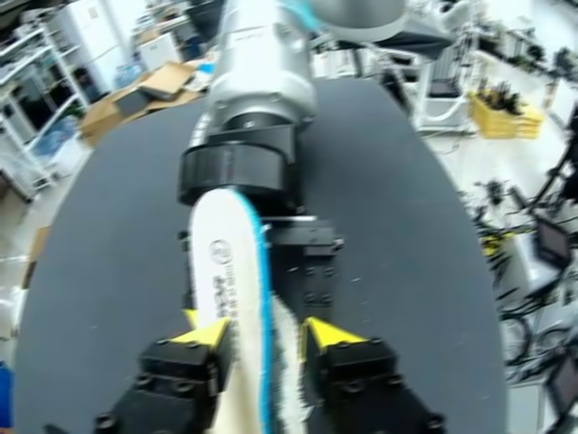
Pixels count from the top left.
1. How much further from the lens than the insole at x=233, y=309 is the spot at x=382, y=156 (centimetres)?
20.4
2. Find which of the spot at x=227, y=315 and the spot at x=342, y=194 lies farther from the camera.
spot at x=342, y=194
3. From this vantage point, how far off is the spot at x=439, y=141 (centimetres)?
145.4
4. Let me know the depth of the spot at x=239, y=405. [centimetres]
9.8
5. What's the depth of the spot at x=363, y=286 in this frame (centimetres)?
21.7
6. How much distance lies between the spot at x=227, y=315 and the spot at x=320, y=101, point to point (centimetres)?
40.6
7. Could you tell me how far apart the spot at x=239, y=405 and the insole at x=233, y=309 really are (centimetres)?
5.2
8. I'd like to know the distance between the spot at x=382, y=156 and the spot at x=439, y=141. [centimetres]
152.7
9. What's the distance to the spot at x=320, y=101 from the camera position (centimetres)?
41.5
